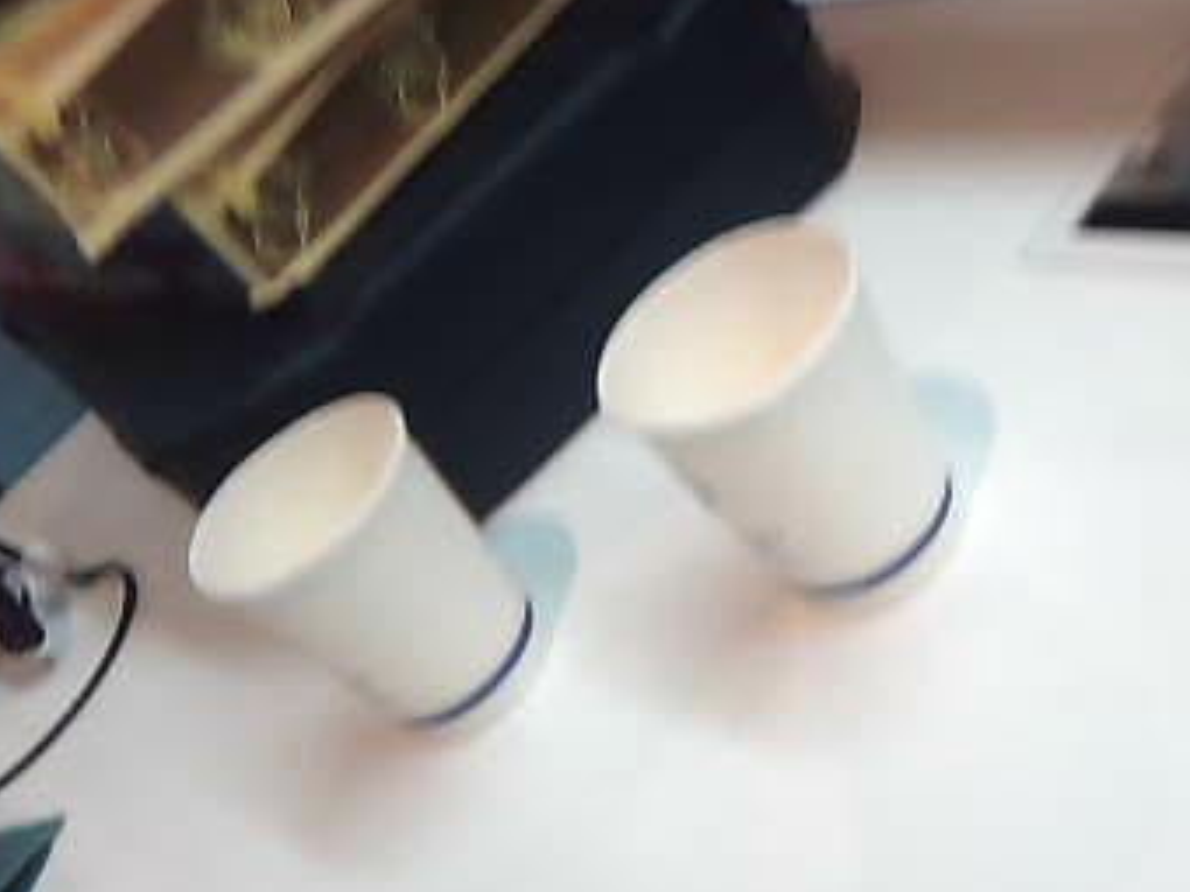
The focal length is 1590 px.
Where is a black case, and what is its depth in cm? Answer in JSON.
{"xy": [673, 110], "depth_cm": 54.1}
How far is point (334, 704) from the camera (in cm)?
52.1
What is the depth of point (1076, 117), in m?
0.541
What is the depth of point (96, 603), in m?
0.660
